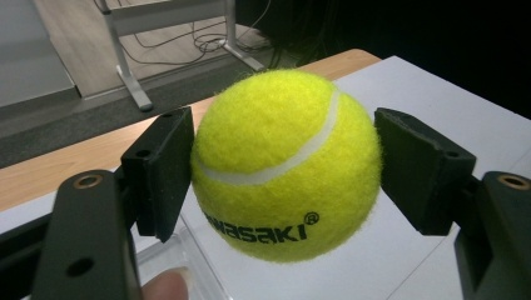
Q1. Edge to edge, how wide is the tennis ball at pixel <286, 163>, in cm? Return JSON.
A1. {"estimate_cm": 5}

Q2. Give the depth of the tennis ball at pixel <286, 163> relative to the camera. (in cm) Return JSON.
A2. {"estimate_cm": 6}

